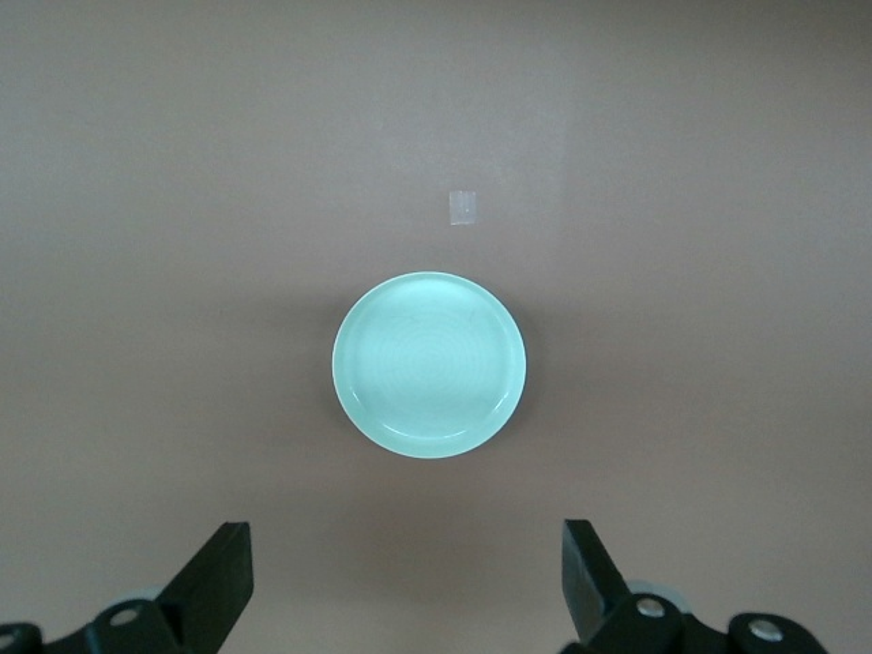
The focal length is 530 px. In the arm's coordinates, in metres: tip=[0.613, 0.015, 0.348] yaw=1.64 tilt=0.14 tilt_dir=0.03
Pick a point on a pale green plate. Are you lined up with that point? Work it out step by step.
Pale green plate: pixel (429, 365)
Going straight down, the gripper lands at: (431, 313)
Offset right in the picture ≈ -0.003 m
Offset up in the picture ≈ -0.052 m
Picture right, in the arm's axes = (cos(yaw), sin(yaw)) = (cos(1.64), sin(1.64)) = (-0.069, 0.998)
Picture up, in the arm's axes = (-sin(yaw), cos(yaw)) = (-0.998, -0.069)
Move = offset right * picture right + offset up * picture up = -0.003 * (-0.069, 0.998) + (-0.052) * (-0.998, -0.069) = (0.052, 0.001) m
New position = tip + move = (0.613, 0.015) + (0.052, 0.001) = (0.665, 0.016) m
Length of the move = sqrt(0.052^2 + 0.001^2) = 0.052 m
Lined up (within 0.02 m)? 0.052 >= 0.02, so no
